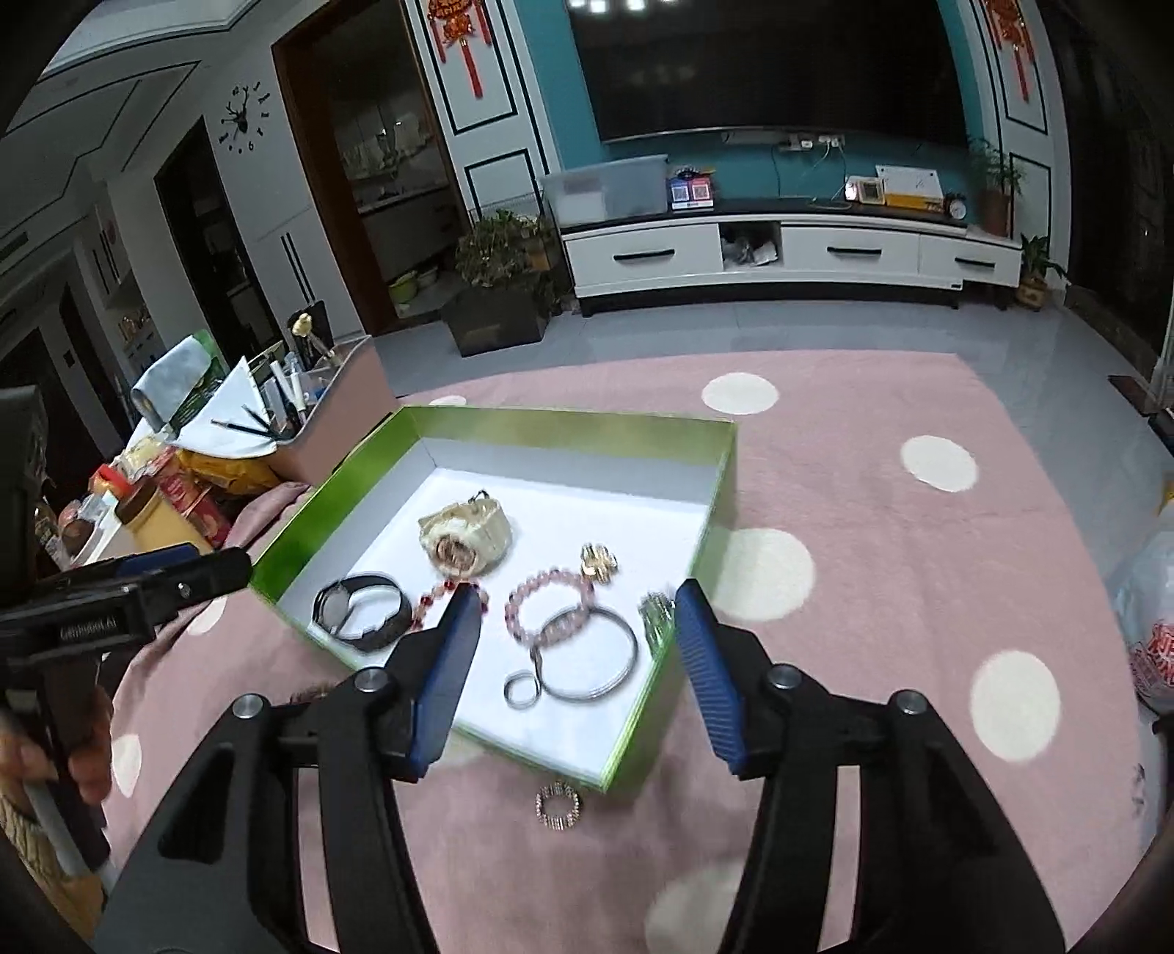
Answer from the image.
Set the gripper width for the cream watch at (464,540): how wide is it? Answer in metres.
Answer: 0.061
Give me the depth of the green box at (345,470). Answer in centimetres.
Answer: 31.9
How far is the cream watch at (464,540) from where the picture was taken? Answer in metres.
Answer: 0.279
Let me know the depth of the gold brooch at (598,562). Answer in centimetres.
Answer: 27.2
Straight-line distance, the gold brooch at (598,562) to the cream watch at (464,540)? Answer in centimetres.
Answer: 8.6
